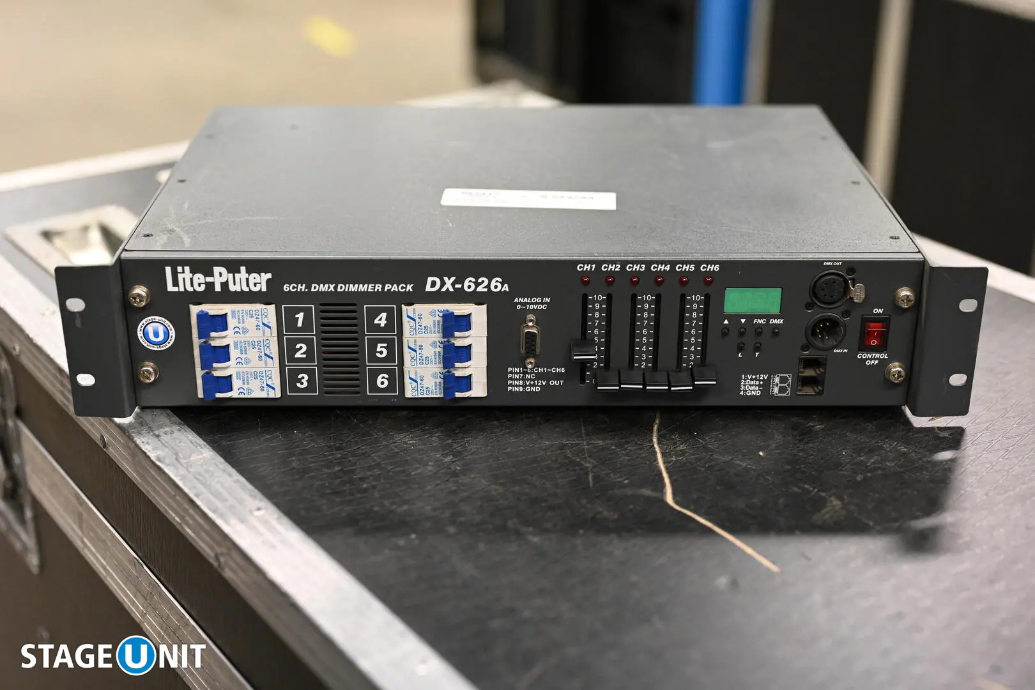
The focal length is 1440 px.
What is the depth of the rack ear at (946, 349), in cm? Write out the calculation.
Opposite edges: (957, 266), (936, 417)
Actual size ~ 8.1 cm
Apparent size = sqrt((957 - 936)**2 + (417 - 266)**2) = 152 px
Distance = focal length * actual size / apparent size = 1440 * 8.1 / 152 = 76.7 cm
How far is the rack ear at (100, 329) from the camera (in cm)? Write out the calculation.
Opposite edges: (87, 266), (106, 417)
Actual size ~ 8.1 cm
Apparent size = sqrt((106 - 87)**2 + (417 - 266)**2) = 152 px
Distance = focal length * actual size / apparent size = 1440 * 8.1 / 152 = 76.7 cm
